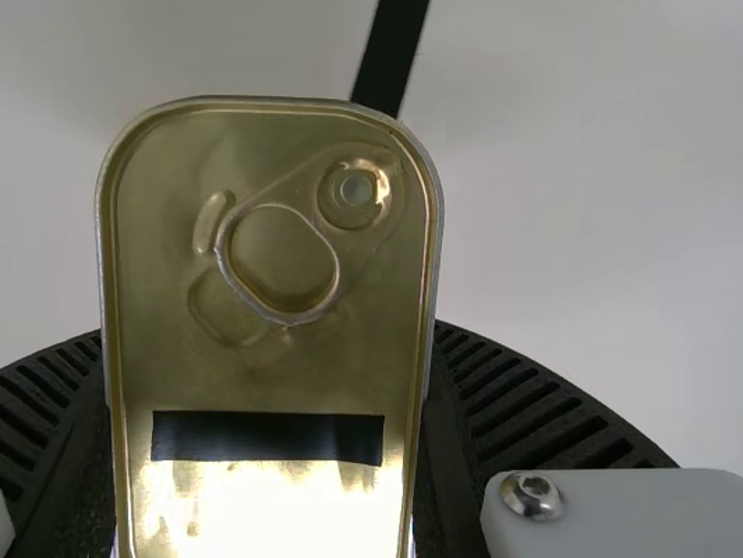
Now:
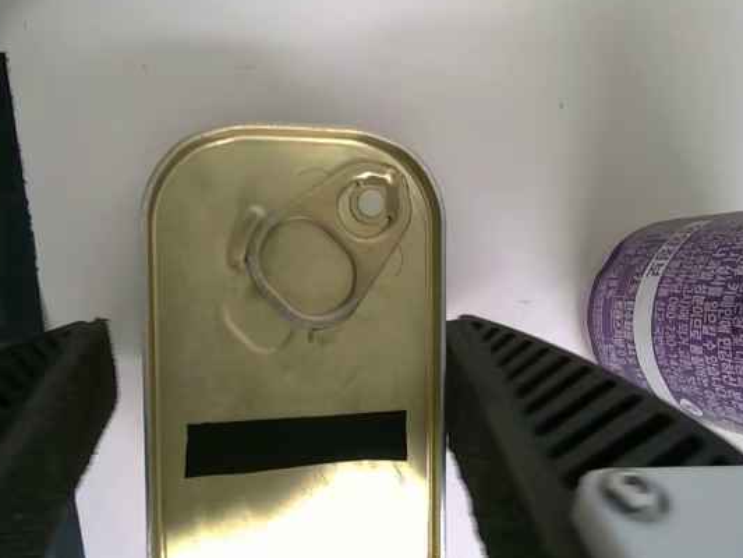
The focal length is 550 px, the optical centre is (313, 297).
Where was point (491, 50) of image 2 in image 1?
out of view
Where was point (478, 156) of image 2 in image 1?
out of view
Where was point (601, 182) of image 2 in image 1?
out of view
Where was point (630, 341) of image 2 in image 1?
out of view
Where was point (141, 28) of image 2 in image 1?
out of view
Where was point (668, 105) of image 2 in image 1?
out of view
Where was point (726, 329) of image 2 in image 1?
out of view
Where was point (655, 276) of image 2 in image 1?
out of view
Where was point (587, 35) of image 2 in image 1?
out of view
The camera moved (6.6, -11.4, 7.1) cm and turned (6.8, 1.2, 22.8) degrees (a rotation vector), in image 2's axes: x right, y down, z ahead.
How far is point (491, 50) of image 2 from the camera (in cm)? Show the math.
Match in image 1: out of view, so can't triangulate
Estimated depth: about 15.4 cm
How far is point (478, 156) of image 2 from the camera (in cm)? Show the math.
Match in image 1: out of view, so can't triangulate
Estimated depth: about 15.4 cm
